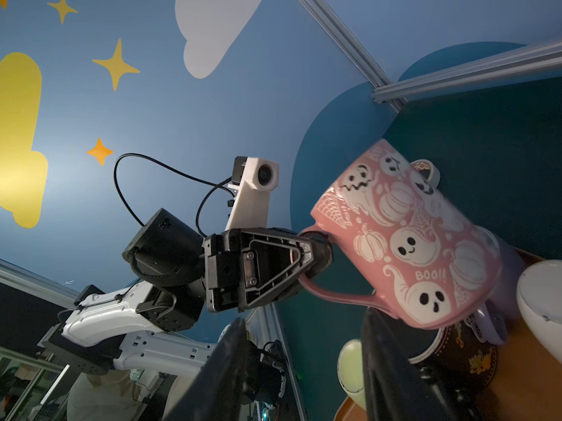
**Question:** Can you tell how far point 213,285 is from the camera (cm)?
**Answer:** Around 21.9 cm.

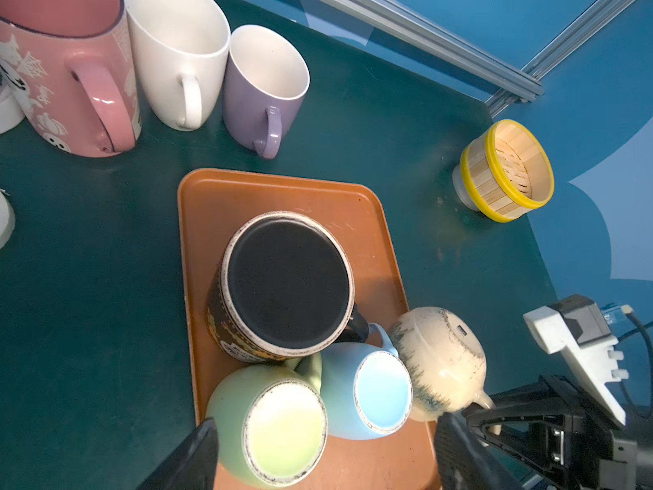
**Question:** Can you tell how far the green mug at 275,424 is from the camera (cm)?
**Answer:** Around 16.9 cm.

